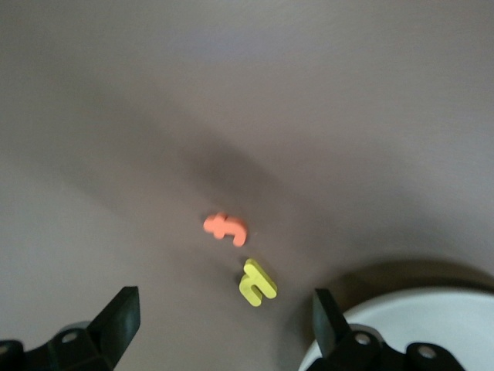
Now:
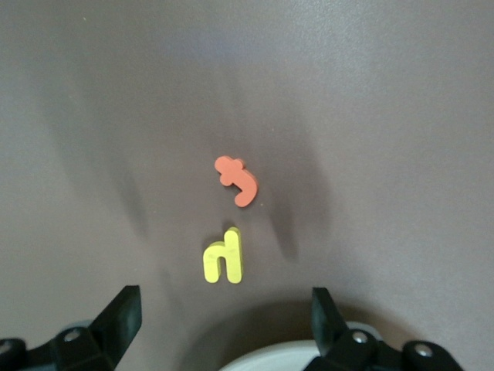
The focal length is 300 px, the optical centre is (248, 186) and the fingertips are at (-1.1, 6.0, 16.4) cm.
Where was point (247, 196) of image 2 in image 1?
[241, 236]
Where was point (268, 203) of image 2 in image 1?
[261, 230]
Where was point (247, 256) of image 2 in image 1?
[271, 272]
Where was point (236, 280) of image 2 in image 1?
[273, 295]
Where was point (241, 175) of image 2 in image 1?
[228, 225]
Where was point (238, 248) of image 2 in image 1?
[259, 273]
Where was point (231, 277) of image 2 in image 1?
[268, 295]
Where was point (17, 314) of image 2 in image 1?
out of view
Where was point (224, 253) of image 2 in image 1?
[253, 282]
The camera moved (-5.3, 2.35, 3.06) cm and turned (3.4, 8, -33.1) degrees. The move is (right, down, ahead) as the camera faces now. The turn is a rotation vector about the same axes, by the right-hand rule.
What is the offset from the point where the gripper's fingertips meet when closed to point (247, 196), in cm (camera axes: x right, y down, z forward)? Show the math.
Same point in image 1: (241, 236)
Lens distortion: small
With the camera's turn undone = (241, 236) rotated by (-3.4, -8, 33.1) degrees = (168, 230)
Shift in x = 168 - 247 = -79 px
Pixels from centre = 168 - 248 = -80 px
Depth = (focal length * move right - pixels from centre * move ahead) / shift = (300 * (-5.3) - (-80) * 3.06) / (-79) = (-1590 - (-244.8)) / (-79) = -1345.2 / (-79) = 17.0 cm
Right of the camera = (x - centre x) * depth / focal length = (247 - 248) * 17.0 / 300 = -0.1 cm
Down from the camera = (y - centre y) * depth / focal length = (196 - 186) * 17.0 / 300 = 0.6 cm
From the fingertips = (right, down, depth) - fingertips = (-0.1, 0.6, 17.0) - (-1.1, 6.0, 16.4) = (1.0, -5.4, 0.6) cm
Would closing now pinch that exact spot? no
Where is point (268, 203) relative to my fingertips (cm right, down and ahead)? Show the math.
Same point in image 1: (261, 230)
Lens distortion: small
With the camera's turn undone = (261, 230) rotated by (-3.4, -8, 33.1) degrees = (189, 236)
Shift in x = 189 - 268 = -79 px
Pixels from centre = 189 - 248 = -59 px
Depth = (focal length * move right - pixels from centre * move ahead) / shift = (300 * (-5.3) - (-59) * 3.06) / (-79) = (-1590 - (-180.54)) / (-79) = -1409.46 / (-79) = 17.8 cm
Right of the camera = (x - centre x) * depth / focal length = (268 - 248) * 17.8 / 300 = 1.2 cm
Down from the camera = (y - centre y) * depth / focal length = (203 - 186) * 17.8 / 300 = 1.0 cm
From the fingertips = (right, down, depth) - fingertips = (1.2, 1.0, 17.8) - (-1.1, 6.0, 16.4) = (2.3, -5.0, 1.4) cm
Would closing now pinch that exact spot? no
